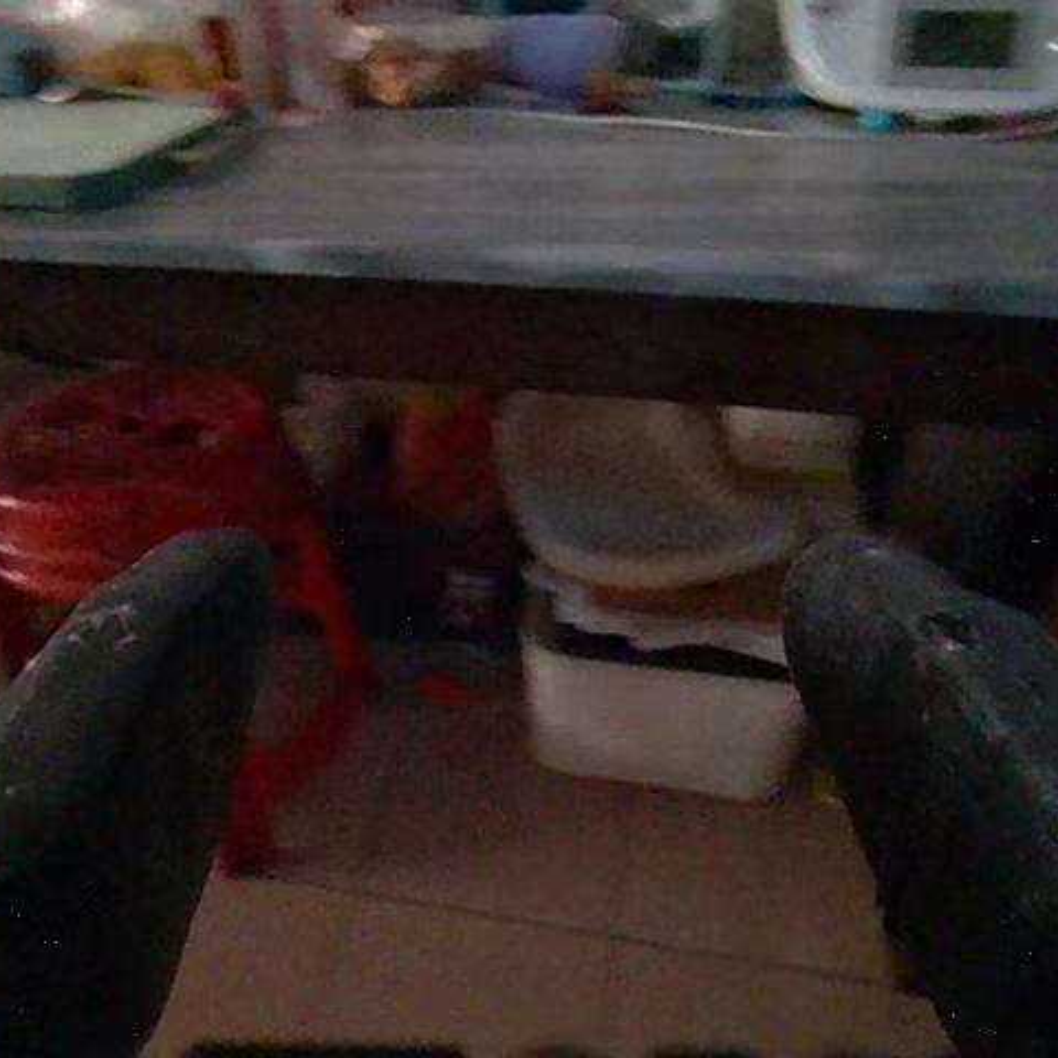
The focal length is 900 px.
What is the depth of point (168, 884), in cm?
7.1
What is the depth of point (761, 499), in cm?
94.8
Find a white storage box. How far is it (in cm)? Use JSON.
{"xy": [684, 717], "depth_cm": 91.1}
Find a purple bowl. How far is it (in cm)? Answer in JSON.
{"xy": [552, 54], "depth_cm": 84.7}
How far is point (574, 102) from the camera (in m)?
0.81
